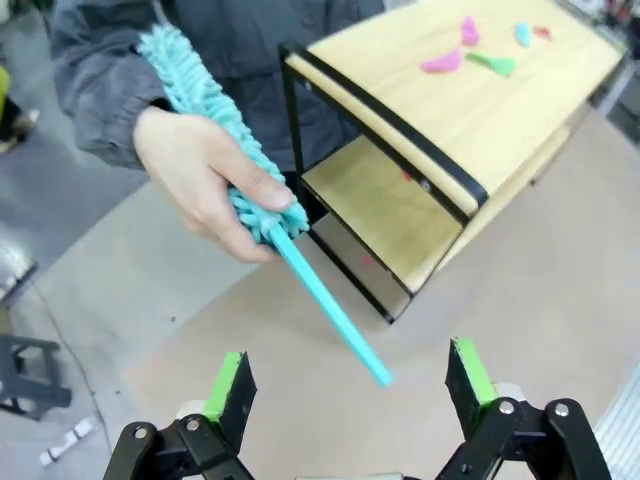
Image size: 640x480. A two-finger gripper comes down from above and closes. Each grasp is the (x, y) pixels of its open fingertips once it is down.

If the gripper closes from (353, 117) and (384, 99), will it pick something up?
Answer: Yes

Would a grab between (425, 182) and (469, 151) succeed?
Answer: No

